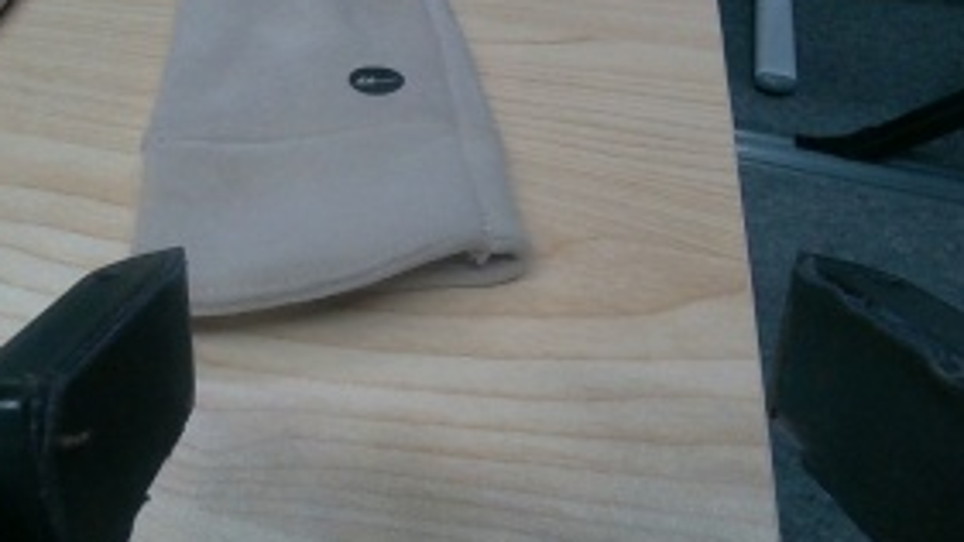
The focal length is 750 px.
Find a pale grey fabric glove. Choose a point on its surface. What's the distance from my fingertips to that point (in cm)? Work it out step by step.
Where the fingertips would meet: at (465, 303), depth ≈ 11.2 cm
Pale grey fabric glove: at (324, 186), depth ≈ 17.0 cm
Ahead = object depth - fingertip depth = 17.0 - 11.2 = 5.8 cm
Right of the fingertips ≈ -2.8 cm
Down from the fingertips ≈ -2.3 cm
Straight-line distance = √(ahead² + right² + down²) = √(5.8² + (-2.8)² + (-2.3)²) = 6.8 cm
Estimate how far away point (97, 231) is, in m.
0.17
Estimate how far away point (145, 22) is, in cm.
24.7
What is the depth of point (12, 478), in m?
0.06
